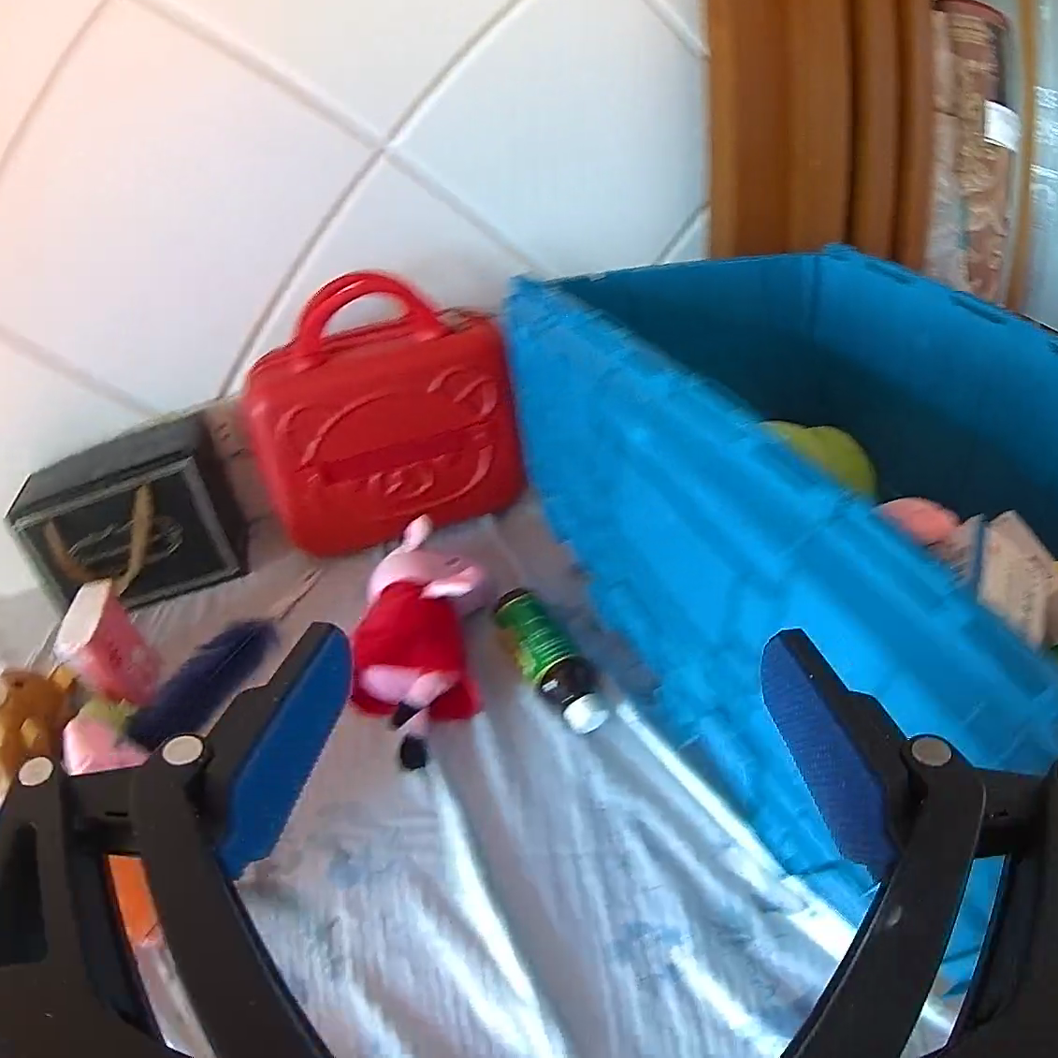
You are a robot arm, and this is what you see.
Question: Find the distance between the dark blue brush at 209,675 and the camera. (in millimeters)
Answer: About 463 millimeters

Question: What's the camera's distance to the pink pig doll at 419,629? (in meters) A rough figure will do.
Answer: About 0.44 meters

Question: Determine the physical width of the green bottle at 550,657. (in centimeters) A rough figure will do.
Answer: About 5 centimeters

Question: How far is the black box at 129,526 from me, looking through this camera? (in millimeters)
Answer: About 509 millimeters

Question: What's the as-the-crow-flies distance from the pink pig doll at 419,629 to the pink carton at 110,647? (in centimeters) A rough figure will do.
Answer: About 31 centimeters

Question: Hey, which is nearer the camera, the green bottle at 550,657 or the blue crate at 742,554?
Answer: The blue crate

